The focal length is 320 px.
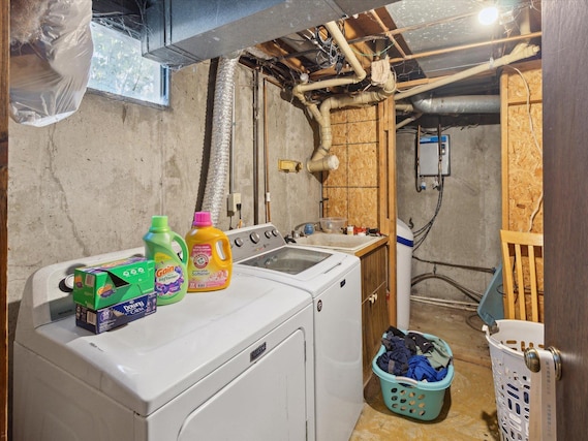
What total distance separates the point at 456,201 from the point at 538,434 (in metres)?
3.35

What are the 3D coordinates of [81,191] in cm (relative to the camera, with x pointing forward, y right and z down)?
(133, -90, -12)

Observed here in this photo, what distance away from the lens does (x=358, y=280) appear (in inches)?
69.7

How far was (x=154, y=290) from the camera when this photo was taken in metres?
0.97

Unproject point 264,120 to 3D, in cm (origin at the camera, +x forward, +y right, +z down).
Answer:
(242, -23, -77)

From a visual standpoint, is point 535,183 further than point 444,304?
No

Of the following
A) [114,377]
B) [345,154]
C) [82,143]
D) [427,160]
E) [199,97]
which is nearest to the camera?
[114,377]

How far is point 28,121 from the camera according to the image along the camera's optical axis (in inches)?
34.1

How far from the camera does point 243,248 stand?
5.81ft

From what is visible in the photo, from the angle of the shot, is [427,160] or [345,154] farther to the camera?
[427,160]

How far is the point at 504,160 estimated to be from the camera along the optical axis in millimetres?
2528

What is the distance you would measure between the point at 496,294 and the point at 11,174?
11.6ft

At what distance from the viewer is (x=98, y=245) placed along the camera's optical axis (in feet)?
4.61

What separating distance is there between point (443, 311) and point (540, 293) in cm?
134

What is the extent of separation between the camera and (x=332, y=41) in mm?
2022

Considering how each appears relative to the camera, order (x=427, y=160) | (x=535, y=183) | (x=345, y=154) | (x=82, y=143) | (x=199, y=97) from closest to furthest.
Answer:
(x=82, y=143) < (x=199, y=97) < (x=535, y=183) < (x=345, y=154) < (x=427, y=160)

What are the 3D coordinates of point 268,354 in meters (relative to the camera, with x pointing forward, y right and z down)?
(0.95, -0.08, 0.40)

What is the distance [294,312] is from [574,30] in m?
0.98

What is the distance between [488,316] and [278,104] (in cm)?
271

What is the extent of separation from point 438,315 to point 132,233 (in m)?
3.25

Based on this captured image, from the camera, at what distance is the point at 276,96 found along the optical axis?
264 centimetres

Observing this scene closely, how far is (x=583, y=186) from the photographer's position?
0.57 m

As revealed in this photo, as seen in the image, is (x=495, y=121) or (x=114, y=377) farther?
(x=495, y=121)
